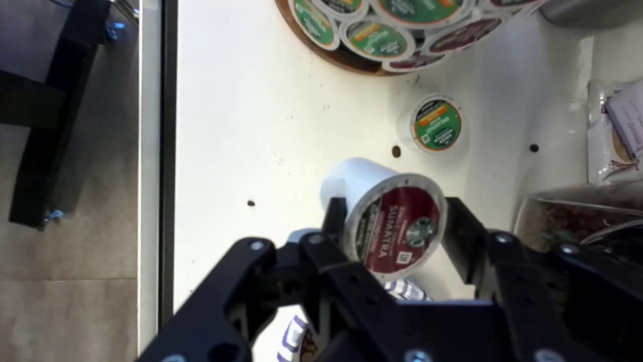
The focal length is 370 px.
1. What's the depth of the coffee pod located at <397, 233> in this frame? Report lengths in cm. A rough figure will do.
16 centimeters.
2. how far away is the point at <289, 77> from the camera in this shot
Report lengths in cm. A rough figure will do.
31 centimeters.
3. Estimate how far the coffee pod located at <397, 233> lies from the point at <201, 126> in the physical scene. Report lengths in cm. A rough figure will do.
21 centimeters.
4. Looking at this photo, what's the depth of the point at <257, 97>? Report lengths in cm. A rough figure will do.
31 centimeters.
5. The point at <201, 126> vs the point at <122, 197>: is the first one farther from the camera?
No.
